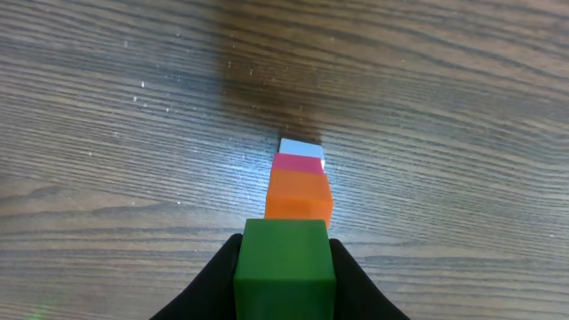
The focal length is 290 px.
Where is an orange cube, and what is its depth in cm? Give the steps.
Pixel: (299, 194)
Edge pixels: (268, 193), (332, 201)
Size in the image = sqrt((332 - 268)^2 + (201 - 193)^2) = 64 px
Real size ≈ 2.5 cm
Depth = focal length * real size / size in the image = 290 * 2.5 / 64 = 11.3 cm
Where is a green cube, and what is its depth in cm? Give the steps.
Pixel: (285, 276)
Edge pixels: (236, 269), (333, 269)
Size in the image = 333 - 236 = 97 px
Real size ≈ 2.6 cm
Depth = focal length * real size / size in the image = 290 * 2.6 / 97 = 7.8 cm
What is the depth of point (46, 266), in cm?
22.6
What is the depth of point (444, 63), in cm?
16.2
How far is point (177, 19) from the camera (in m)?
0.16
